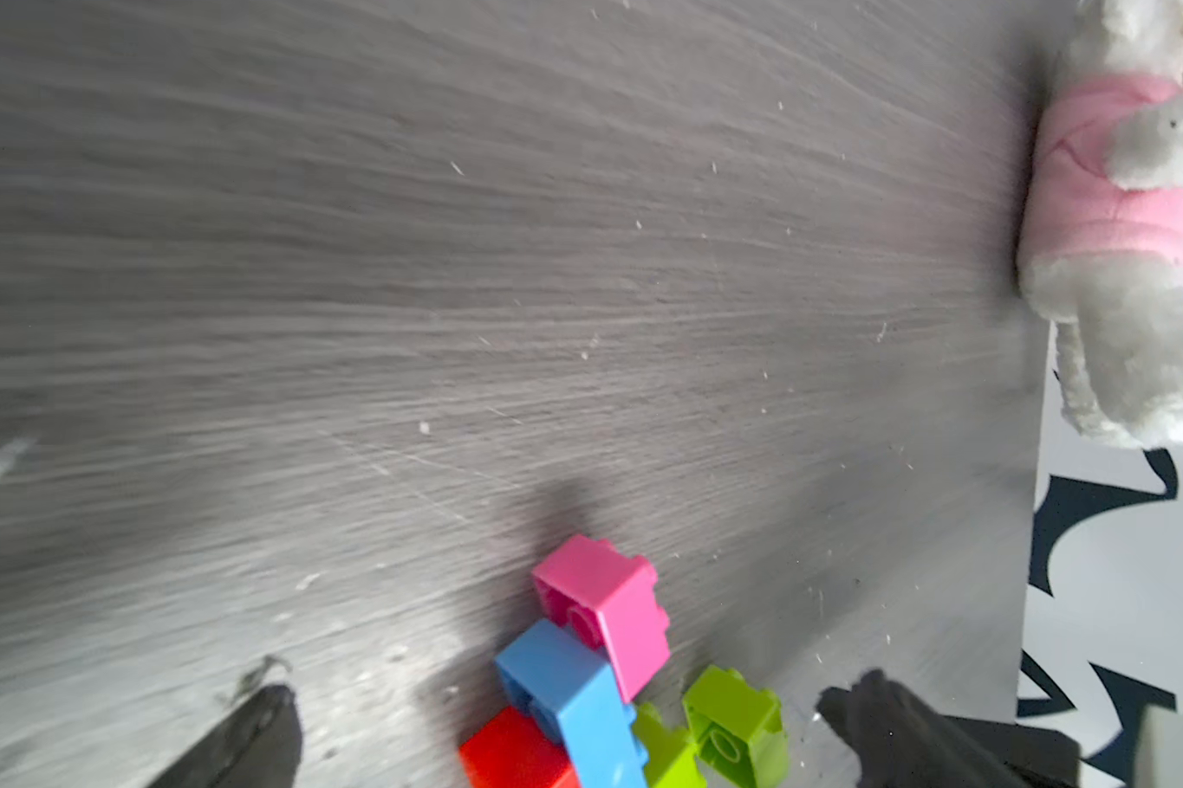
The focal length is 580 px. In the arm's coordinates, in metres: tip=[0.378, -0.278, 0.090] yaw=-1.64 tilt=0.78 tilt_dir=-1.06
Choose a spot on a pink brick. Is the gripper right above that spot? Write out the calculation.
Pink brick: pixel (596, 595)
Spot straight below the gripper: (391, 590)
Gap right in the image ≈ 0.045 m
Gap up in the image ≈ -0.004 m
Image right, in the arm's axes = (cos(yaw), sin(yaw)) = (cos(-1.64), sin(-1.64)) = (-0.069, -0.998)
Image up, in the arm's axes = (-sin(yaw), cos(yaw)) = (0.998, -0.069)
Move = gap right × image right + gap up × image up = 0.045 × (-0.069, -0.998) + (-0.004) × (0.998, -0.069) = (-0.007, -0.045) m
Target = tip + move = (0.378, -0.278) + (-0.007, -0.045) = (0.371, -0.323) m
Length of the move = √((-0.007)² + (-0.045)²) = 0.046 m
Lined up (within 0.02 m)? 0.046 ≥ 0.02, so no
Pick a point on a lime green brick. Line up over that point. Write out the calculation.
Lime green brick: pixel (736, 721)
Spot straight below the gripper: (391, 590)
Gap right in the image ≈ 0.115 m
Gap up in the image ≈ -0.066 m
Image right, in the arm's axes = (cos(yaw), sin(yaw)) = (cos(-1.64), sin(-1.64)) = (-0.069, -0.998)
Image up, in the arm's axes = (-sin(yaw), cos(yaw)) = (0.998, -0.069)
Move = gap right × image right + gap up × image up = 0.115 × (-0.069, -0.998) + (-0.066) × (0.998, -0.069) = (-0.074, -0.110) m
Target = tip + move = (0.378, -0.278) + (-0.074, -0.110) = (0.304, -0.388) m
Length of the move = √((-0.074)² + (-0.110)²) = 0.133 m
Already lined up (within 0.02 m)? 0.133 ≥ 0.02, so no
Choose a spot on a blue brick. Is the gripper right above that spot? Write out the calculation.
Blue brick: pixel (556, 678)
Spot straight below the gripper: (391, 590)
Gap right in the image ≈ 0.035 m
Gap up in the image ≈ -0.025 m
Image right, in the arm's axes = (cos(yaw), sin(yaw)) = (cos(-1.64), sin(-1.64)) = (-0.069, -0.998)
Image up, in the arm's axes = (-sin(yaw), cos(yaw)) = (0.998, -0.069)
Move = gap right × image right + gap up × image up = 0.035 × (-0.069, -0.998) + (-0.025) × (0.998, -0.069) = (-0.027, -0.033) m
Target = tip + move = (0.378, -0.278) + (-0.027, -0.033) = (0.351, -0.311) m
Length of the move = √((-0.027)² + (-0.033)²) = 0.043 m
Lined up (within 0.02 m)? 0.043 ≥ 0.02, so no
